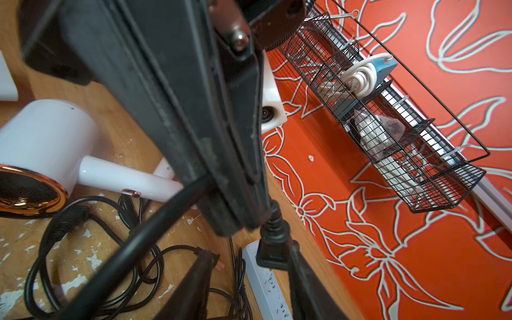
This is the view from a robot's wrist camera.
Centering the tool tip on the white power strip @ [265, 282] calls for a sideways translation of 26 mm to the right.
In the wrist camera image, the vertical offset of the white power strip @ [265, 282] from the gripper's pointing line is 251 mm down.
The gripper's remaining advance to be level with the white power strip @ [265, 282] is 135 mm.
